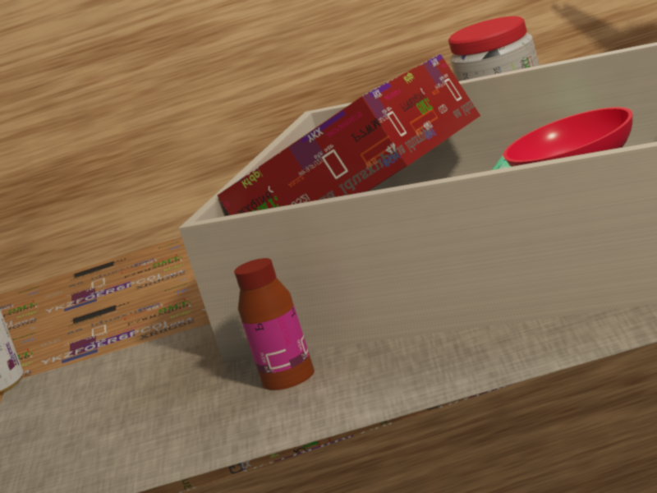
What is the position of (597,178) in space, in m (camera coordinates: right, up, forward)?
(0.195, 0.049, 1.240)

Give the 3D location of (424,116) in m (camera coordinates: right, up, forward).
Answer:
(0.080, 0.108, 1.423)

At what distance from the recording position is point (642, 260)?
4.109ft

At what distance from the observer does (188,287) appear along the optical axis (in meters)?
1.63

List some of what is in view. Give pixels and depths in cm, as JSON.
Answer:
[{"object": "bottle", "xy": [272, 326], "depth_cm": 129.8}]

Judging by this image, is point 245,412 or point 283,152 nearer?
point 245,412

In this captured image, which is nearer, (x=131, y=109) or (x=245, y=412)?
(x=245, y=412)

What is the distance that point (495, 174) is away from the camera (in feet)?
4.15

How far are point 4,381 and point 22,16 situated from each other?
49.9 cm

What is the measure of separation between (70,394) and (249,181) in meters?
0.24

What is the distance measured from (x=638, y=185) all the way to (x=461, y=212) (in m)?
0.14

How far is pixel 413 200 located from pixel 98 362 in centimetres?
36.0

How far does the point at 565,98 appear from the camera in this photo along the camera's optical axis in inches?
60.32

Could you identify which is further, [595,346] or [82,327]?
[82,327]

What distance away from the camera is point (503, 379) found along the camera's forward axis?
47.74 inches

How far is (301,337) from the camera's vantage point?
1317 mm

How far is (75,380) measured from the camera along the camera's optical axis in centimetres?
146.9

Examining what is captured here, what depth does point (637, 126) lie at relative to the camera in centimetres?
152.0
